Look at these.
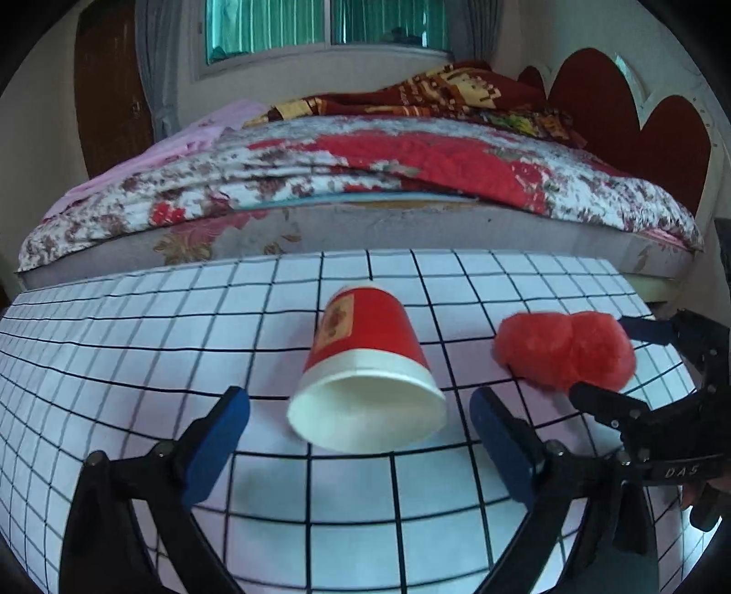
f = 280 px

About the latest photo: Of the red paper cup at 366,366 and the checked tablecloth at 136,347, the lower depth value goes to the red paper cup.
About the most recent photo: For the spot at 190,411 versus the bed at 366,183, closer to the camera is the spot at 190,411.
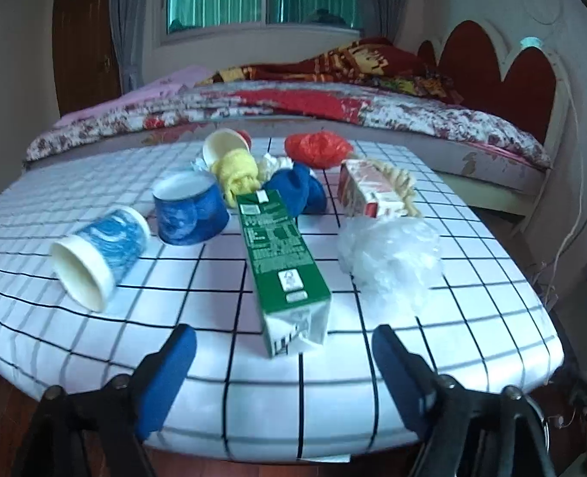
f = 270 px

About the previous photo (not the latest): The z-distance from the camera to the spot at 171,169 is 299 mm.
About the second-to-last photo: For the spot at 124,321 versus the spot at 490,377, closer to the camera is the spot at 490,377.
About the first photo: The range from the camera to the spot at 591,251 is 338 mm.
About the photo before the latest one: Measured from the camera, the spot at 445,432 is 145 mm away.
